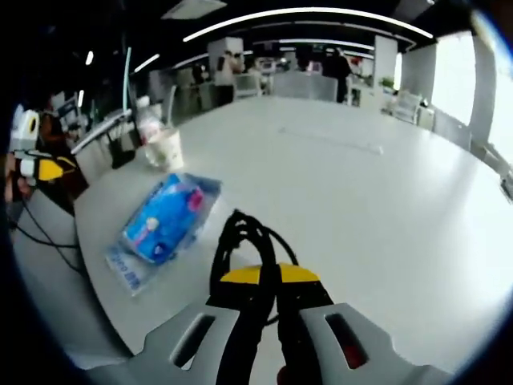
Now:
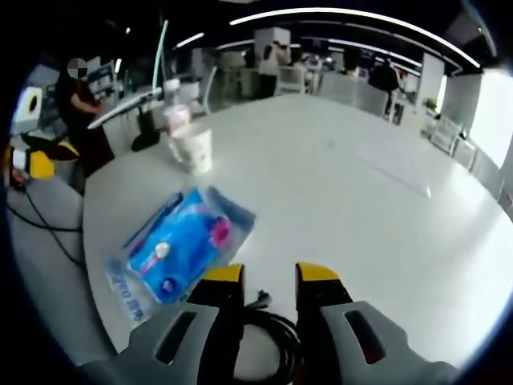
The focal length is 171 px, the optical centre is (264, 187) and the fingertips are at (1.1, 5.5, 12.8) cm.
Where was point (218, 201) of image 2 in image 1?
[191, 179]
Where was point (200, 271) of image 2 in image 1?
[184, 232]
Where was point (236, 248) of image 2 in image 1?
[209, 208]
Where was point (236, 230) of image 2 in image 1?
[207, 197]
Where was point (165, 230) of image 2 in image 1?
[153, 208]
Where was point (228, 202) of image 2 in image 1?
[199, 178]
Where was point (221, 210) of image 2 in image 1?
[195, 184]
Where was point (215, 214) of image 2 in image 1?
[190, 188]
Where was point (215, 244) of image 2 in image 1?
[192, 209]
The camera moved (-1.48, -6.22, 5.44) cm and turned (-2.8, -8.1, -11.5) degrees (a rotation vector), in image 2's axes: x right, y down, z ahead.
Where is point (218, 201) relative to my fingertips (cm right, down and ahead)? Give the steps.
Match in image 1: (191, 179)
Lens distortion: small
Without the rotation = (191, 179) rotated by (2.8, 8.1, 11.5) degrees = (221, 160)
Disparity in y = 160 − 201 = -41 px
Pixels from centre = 160 − 187 = -27 px
Depth = (focal length × move down − pixels from centre × move ahead) / disparity = (171 × (-6.22) − (-27) × 5.44) / (-41) = (-1063.62 − (-146.88)) / (-41) = -916.74 / (-41) = 22.4 cm
Right of the camera ≈ -6.3 cm
Down from the camera ≈ 1.8 cm
Offset = (right, down, depth) − fingertips = (-6.3, 1.8, 22.4) − (1.1, 5.5, 12.8) = (-7.4, -3.7, 9.6) cm
Is that point where the fingertips would close? no
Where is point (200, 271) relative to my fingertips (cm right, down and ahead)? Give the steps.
Match in image 1: (184, 232)
Lens distortion: too large to triangulate
Estimated depth ≈ 16.1 cm
Right of the camera ≈ -7.0 cm
Down from the camera ≈ 9.2 cm
Offset = (right, down, depth) − fingertips = (-7.0, 9.2, 16.1) − (1.1, 5.5, 12.8) = (-8.1, 3.7, 3.3) cm
Is that point where the fingertips would close? no
